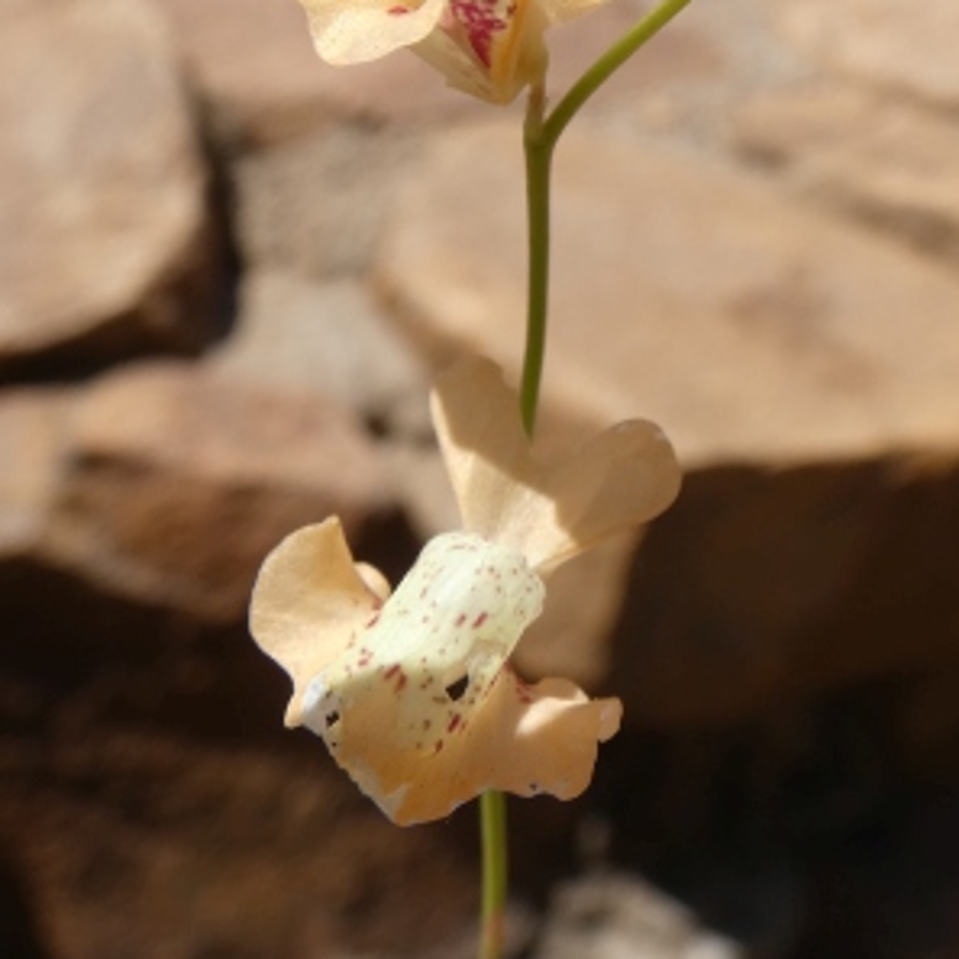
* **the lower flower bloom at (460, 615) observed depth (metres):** 0.113
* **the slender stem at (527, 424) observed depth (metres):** 0.120
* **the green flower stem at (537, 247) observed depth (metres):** 0.114
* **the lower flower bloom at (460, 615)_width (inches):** 0.6
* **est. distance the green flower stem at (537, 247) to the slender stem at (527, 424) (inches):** 0.3
